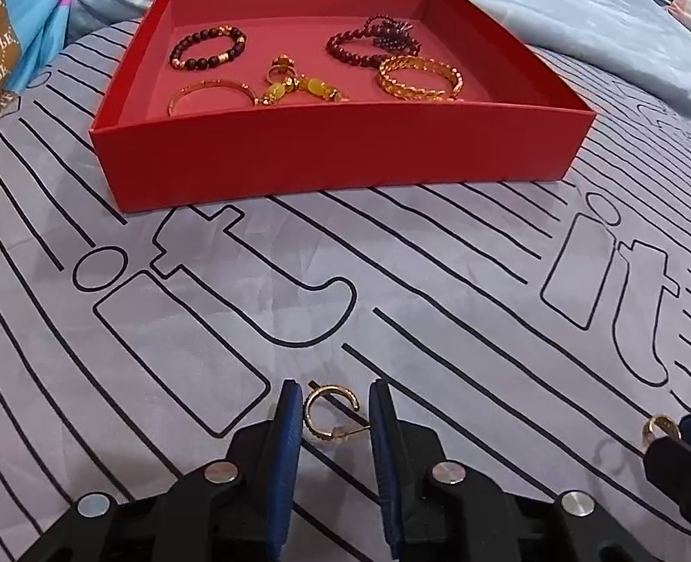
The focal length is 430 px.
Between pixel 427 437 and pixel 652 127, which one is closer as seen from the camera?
pixel 427 437

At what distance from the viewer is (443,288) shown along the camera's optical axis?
17.3 centimetres

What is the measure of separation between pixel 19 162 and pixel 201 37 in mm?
174

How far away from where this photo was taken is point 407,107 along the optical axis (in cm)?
16.3

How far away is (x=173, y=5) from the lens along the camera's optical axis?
28.6cm

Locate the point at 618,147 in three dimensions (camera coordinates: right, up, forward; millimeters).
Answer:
(206, 100, 262)

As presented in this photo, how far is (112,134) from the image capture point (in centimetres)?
14.2

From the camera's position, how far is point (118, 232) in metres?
0.174

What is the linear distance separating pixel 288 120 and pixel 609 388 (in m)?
0.174

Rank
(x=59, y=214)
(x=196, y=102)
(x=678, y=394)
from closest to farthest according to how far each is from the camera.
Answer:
(x=678, y=394)
(x=59, y=214)
(x=196, y=102)

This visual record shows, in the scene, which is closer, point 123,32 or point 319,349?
point 319,349

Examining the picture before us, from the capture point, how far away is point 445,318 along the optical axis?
6.50 inches

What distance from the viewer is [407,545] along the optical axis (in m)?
0.065

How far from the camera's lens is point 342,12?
0.328 metres

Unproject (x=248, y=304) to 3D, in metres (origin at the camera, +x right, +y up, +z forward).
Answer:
(-0.037, -0.009, 0.160)

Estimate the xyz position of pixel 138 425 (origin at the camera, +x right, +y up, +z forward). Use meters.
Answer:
(-0.071, -0.050, 0.129)

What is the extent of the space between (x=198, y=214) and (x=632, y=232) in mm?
238

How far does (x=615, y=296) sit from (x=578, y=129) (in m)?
0.088

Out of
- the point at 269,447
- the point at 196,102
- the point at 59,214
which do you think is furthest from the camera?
the point at 196,102

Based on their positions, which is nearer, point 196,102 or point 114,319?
point 114,319

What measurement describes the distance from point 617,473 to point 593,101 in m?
0.308

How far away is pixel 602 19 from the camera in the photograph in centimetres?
40.1

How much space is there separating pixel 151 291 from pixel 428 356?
0.111 meters
